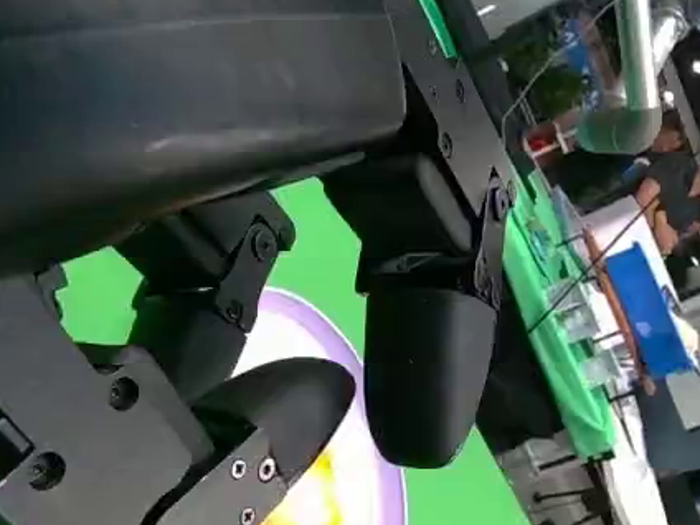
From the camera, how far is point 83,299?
1.005ft

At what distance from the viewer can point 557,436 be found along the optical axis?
1.067 meters

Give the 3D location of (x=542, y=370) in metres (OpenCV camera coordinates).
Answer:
(0.311, 0.175, 1.019)

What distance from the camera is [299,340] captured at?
0.446 meters

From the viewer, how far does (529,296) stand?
1025 millimetres

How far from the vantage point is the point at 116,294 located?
1.069 ft

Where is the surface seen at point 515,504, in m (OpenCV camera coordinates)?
(0.199, 0.292, 0.748)

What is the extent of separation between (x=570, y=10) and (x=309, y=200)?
765 mm

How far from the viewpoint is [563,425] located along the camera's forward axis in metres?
1.042

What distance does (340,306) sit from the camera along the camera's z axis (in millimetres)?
554

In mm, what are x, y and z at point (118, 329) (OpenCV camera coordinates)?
(-108, 32, 317)

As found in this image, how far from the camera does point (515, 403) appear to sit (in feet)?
3.419

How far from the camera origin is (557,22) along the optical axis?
1.119m
